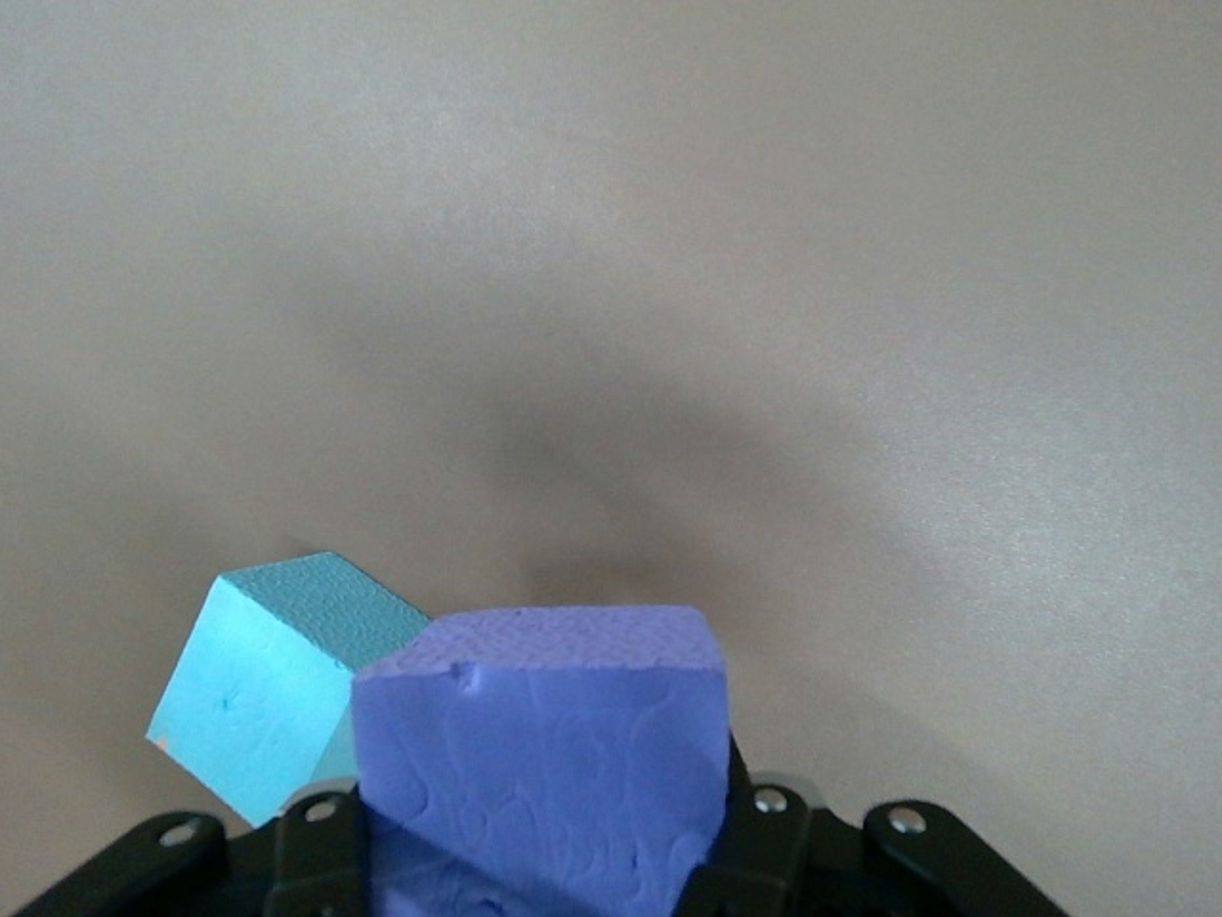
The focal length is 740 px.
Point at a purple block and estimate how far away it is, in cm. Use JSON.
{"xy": [545, 746], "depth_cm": 10.9}
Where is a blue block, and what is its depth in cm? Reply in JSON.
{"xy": [252, 715], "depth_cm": 22.3}
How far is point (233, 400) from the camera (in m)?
0.290
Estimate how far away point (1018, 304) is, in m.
0.218
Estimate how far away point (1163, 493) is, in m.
0.208
